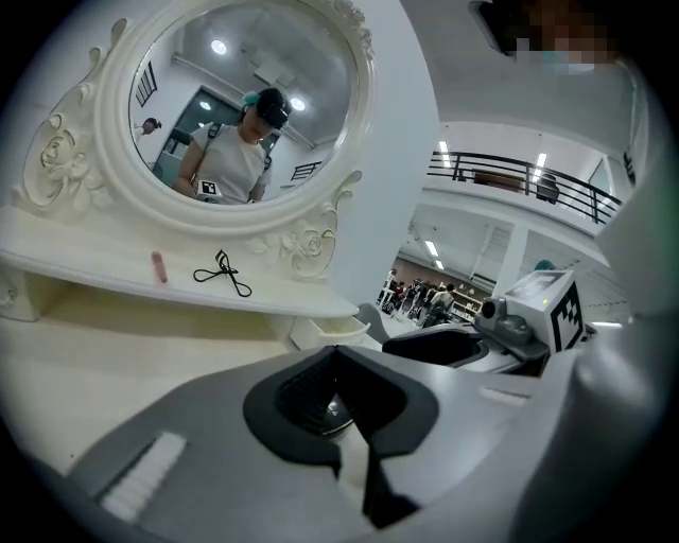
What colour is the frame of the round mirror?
Cream or off-white
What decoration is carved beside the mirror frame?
Roses and leafy scrolls
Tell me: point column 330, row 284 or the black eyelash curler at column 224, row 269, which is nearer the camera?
The black eyelash curler at column 224, row 269.
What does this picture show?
A fisheye view past a grey gripper shows a pale dressing table with an ornate mirror reflecting a person in a dark cap, with a large room and an upper railing in the background.
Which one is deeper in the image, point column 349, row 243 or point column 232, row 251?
Point column 349, row 243.
